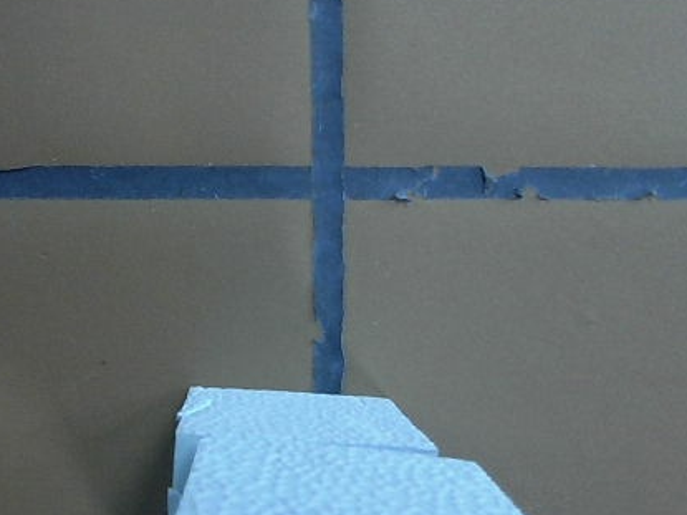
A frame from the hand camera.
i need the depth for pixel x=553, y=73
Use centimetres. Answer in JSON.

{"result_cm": 23.6}

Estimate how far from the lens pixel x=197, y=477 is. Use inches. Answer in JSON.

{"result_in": 5.5}

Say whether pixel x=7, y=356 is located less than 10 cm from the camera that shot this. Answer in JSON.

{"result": false}

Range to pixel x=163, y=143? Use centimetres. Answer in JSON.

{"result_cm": 22.0}

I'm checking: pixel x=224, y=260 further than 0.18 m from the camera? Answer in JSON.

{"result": true}

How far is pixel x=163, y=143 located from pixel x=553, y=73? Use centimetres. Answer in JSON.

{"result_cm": 11.8}

